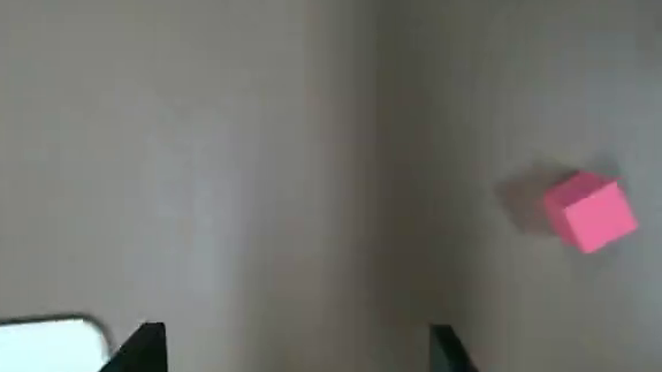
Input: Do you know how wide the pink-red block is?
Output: Maybe 0.085 m.
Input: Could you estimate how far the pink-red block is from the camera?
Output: I'd say 0.463 m.
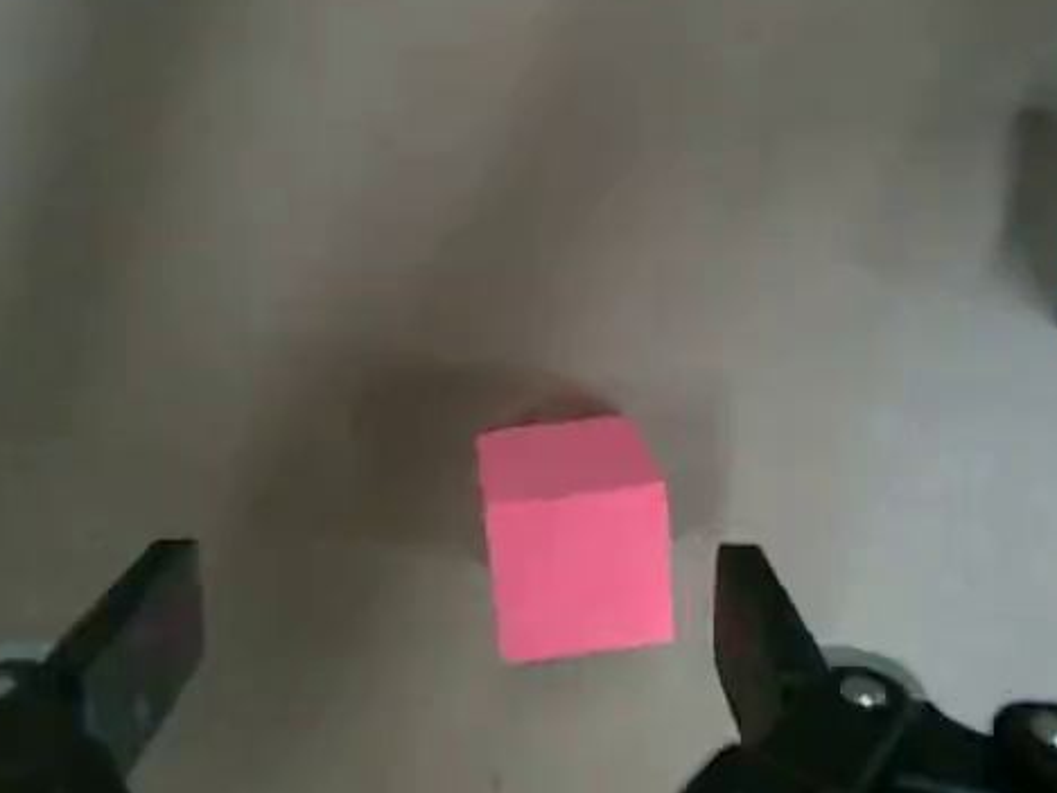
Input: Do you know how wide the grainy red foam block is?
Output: Maybe 0.057 m.
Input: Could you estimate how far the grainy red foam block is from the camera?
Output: I'd say 0.279 m.
